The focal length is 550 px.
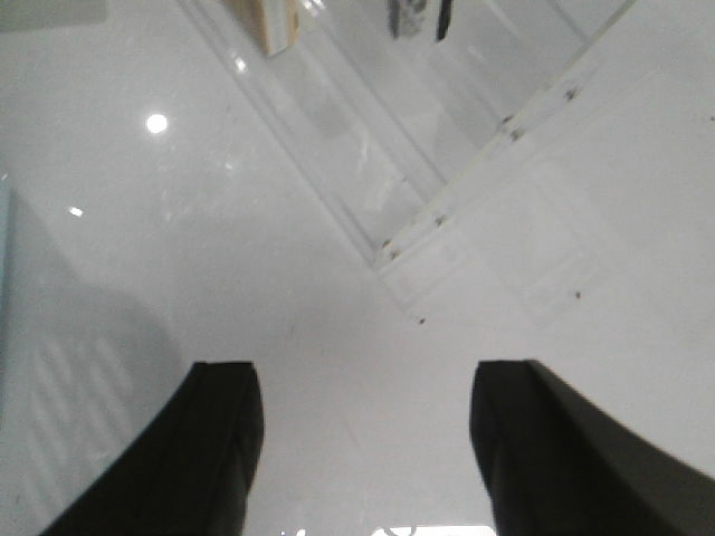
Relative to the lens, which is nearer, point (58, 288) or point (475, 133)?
point (58, 288)

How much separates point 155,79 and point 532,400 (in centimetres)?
31.1

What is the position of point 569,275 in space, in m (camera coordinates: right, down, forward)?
(0.123, 0.012, 0.315)

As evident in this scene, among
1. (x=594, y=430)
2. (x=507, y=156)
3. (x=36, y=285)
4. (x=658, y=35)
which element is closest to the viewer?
(x=594, y=430)

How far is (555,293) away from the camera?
312 mm

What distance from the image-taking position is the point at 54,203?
12.25 inches

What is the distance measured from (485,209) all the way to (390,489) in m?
0.163

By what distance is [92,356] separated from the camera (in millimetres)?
291

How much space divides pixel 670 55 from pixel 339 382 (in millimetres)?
296

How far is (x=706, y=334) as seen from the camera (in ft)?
1.017

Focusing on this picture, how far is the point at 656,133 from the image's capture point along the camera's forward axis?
342mm

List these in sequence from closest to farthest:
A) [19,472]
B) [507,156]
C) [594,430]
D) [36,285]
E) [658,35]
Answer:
[594,430] < [19,472] < [36,285] < [507,156] < [658,35]

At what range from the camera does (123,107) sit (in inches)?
12.97

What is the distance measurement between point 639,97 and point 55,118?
0.355 m

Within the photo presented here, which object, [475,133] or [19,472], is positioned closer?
[19,472]

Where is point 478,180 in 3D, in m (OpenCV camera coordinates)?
(0.074, -0.045, 0.328)

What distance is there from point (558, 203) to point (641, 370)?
0.103m

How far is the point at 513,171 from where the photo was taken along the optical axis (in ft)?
1.084

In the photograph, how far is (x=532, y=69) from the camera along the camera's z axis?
350mm

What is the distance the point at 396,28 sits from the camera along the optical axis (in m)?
0.255

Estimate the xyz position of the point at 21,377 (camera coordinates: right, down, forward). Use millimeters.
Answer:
(-172, 64, 287)

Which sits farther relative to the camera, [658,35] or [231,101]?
[658,35]

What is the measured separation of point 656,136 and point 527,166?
0.276 ft
